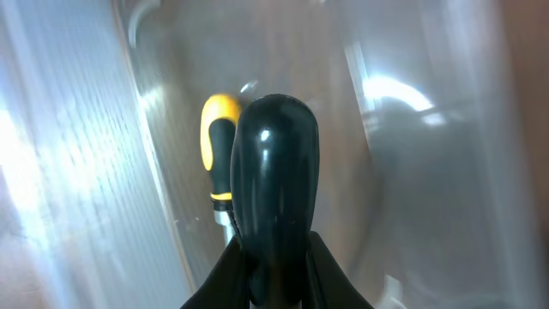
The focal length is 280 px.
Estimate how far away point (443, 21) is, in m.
0.20
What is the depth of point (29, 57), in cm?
19.2
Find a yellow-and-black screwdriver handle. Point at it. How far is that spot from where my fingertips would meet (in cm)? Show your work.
Where the fingertips would meet: pixel (271, 255), depth ≈ 9.5 cm
Yellow-and-black screwdriver handle: pixel (221, 110), depth ≈ 16.8 cm
Ahead = object depth - fingertip depth = 16.8 - 9.5 = 7.3 cm
Right of the fingertips ≈ -3.0 cm
Down from the fingertips ≈ -6.1 cm
Straight-line distance = √(ahead² + right² + down²) = √(7.3² + (-3.0)² + (-6.1)²) = 10.0 cm
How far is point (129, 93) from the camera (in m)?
0.20
